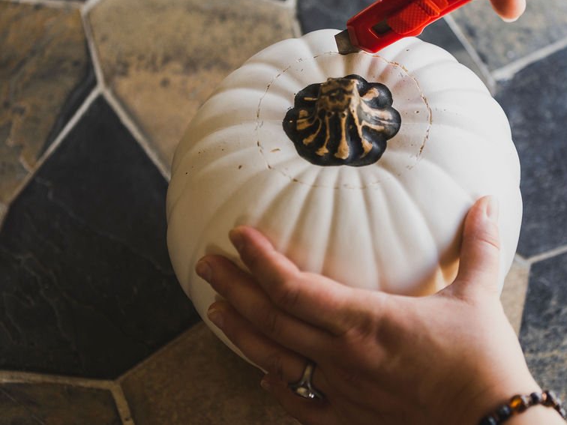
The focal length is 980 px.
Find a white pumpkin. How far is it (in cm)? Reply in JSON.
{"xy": [345, 199], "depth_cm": 58.9}
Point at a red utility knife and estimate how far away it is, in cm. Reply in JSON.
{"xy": [414, 2], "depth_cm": 60.4}
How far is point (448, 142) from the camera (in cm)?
61.0
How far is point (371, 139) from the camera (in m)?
0.609
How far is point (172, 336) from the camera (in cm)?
72.8
